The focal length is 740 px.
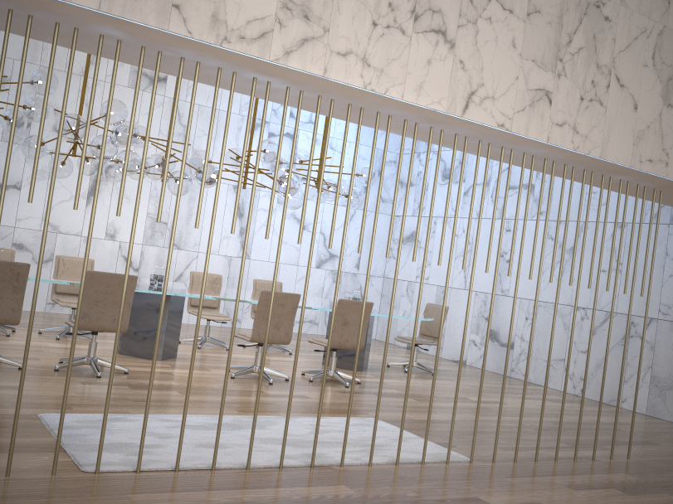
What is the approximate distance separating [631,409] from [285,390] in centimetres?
498

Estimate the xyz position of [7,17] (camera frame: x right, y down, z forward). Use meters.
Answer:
(-1.71, -1.22, 3.76)

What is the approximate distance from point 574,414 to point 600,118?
433 cm

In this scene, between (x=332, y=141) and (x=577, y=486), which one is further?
(x=332, y=141)

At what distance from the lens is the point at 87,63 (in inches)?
316

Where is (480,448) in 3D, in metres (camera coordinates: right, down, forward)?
(1.21, 1.66, 6.28)

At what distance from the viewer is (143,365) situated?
7.87 metres

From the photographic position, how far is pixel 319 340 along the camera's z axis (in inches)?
342

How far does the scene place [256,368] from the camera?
8.14 m

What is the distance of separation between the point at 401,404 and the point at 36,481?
179 inches

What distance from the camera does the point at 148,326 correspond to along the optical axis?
8.34 m

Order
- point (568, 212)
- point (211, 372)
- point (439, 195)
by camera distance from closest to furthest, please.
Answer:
point (568, 212), point (211, 372), point (439, 195)

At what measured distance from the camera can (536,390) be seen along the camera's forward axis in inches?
414

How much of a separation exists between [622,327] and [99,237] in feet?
26.1

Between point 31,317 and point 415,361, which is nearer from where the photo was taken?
point 31,317

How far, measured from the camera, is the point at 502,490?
510 cm

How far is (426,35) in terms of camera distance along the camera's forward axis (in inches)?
193

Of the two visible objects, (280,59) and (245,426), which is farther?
(245,426)

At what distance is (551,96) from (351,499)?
3.27 meters

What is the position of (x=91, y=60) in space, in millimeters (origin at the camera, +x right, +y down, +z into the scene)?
(-3868, -3023, 11445)

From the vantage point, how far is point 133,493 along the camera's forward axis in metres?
3.94

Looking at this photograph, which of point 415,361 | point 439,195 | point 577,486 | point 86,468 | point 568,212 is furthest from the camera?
point 439,195

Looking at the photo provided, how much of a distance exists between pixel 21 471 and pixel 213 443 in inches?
54.8
